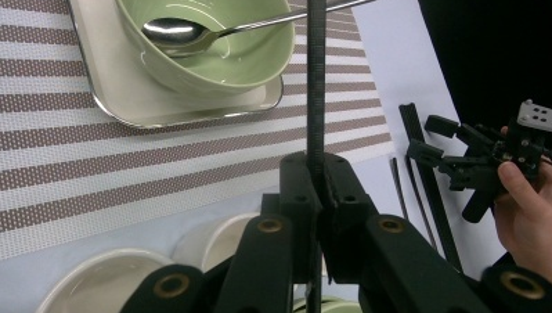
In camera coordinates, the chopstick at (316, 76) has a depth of 0.090m.
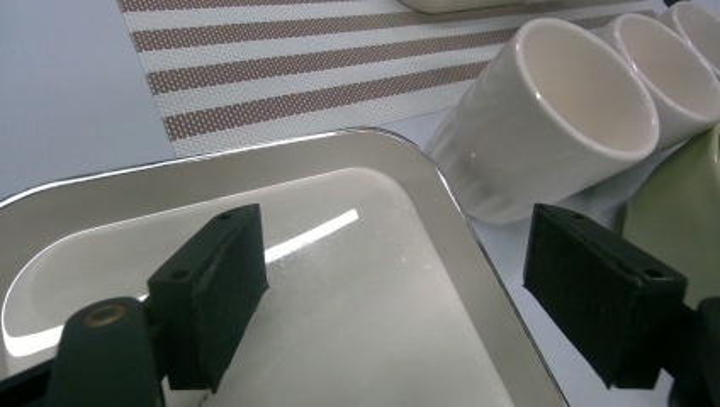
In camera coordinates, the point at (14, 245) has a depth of 0.098m.
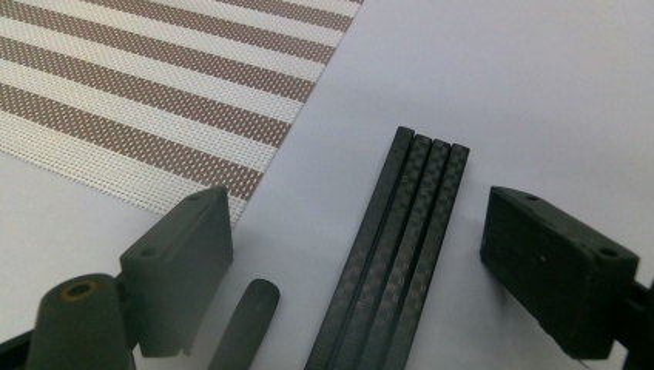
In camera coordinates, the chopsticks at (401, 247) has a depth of 0.097m.
